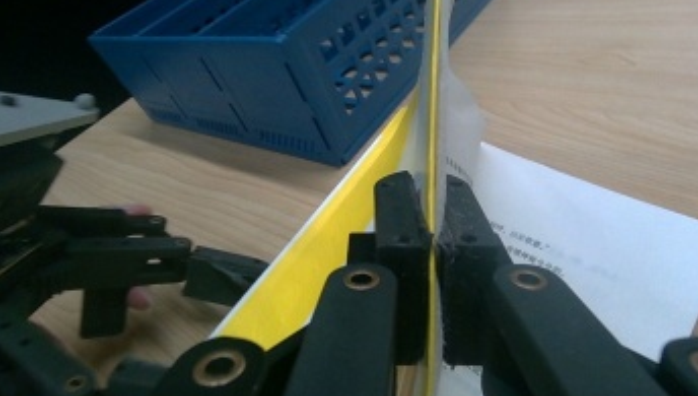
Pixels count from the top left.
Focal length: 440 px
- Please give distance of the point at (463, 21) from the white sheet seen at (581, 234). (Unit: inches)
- around 9.3 inches
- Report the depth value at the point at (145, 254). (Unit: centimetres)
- around 20.3 centimetres
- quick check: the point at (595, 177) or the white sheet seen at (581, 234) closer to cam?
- the white sheet seen at (581, 234)
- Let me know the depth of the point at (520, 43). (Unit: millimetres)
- around 305 millimetres
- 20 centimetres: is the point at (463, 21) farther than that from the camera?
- yep
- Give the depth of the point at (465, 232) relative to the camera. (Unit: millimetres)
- around 80 millimetres
